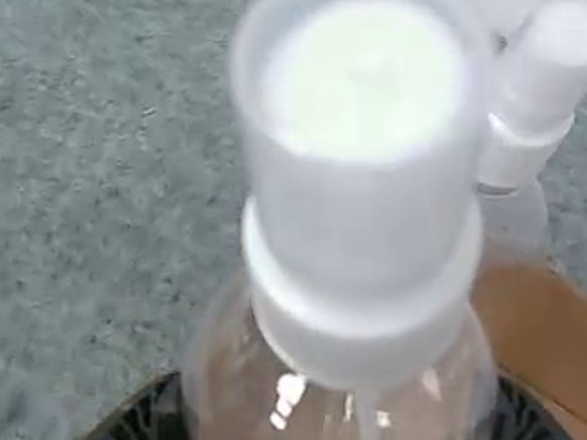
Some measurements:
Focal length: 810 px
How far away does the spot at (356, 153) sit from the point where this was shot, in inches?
Somewhere near 2.5 in.
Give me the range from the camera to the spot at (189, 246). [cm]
Approximately 29.5 cm.
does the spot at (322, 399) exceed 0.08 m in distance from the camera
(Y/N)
Y
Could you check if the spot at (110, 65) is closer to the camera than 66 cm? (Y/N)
Y
